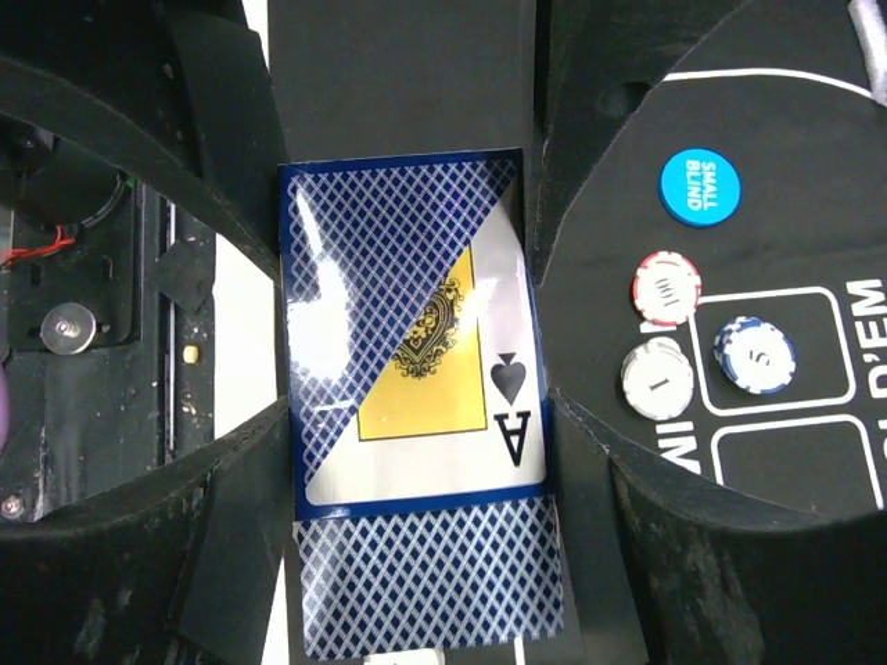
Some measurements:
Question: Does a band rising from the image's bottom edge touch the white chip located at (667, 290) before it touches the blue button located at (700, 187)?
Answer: yes

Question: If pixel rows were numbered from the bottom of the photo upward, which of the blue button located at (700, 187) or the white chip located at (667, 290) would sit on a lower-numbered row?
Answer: the white chip

